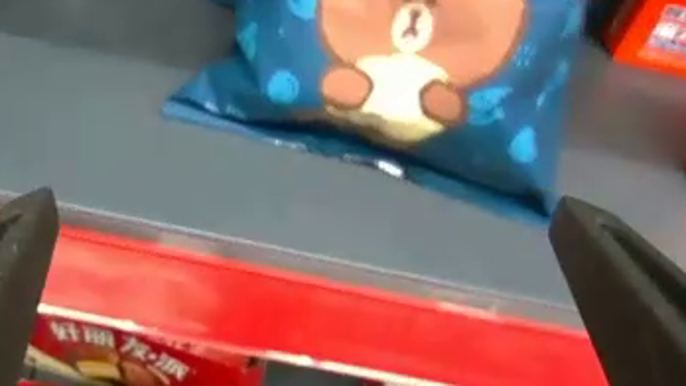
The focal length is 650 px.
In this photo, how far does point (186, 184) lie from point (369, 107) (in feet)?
0.273

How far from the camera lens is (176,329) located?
0.843 ft

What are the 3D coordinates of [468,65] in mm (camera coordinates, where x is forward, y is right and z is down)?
(257, 47, -48)

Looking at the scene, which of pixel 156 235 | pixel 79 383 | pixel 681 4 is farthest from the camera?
pixel 79 383

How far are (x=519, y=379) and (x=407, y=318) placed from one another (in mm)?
58

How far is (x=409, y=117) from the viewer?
0.267m

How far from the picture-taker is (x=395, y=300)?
0.262 m

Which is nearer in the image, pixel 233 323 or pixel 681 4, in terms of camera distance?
pixel 233 323

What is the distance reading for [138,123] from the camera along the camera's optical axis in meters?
0.293

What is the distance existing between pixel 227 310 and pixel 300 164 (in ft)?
0.258

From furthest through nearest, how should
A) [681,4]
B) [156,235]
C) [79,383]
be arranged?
[79,383] > [681,4] > [156,235]

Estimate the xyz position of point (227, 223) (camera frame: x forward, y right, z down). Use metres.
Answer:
(0.261, -0.047, 0.013)

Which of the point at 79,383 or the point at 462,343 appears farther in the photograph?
the point at 79,383

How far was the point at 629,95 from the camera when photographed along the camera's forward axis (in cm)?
42.6

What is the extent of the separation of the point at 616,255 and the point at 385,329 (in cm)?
16.6

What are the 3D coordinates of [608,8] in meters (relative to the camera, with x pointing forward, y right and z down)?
(0.481, 0.182, -0.127)

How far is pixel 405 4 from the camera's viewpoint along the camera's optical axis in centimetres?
25.6

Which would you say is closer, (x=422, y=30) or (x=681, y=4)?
(x=422, y=30)

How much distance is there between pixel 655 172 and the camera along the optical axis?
0.369 metres

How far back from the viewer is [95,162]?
26.8 cm

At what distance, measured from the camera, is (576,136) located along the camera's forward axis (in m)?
0.376

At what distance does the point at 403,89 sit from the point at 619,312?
16.9cm

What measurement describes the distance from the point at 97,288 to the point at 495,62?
180 millimetres
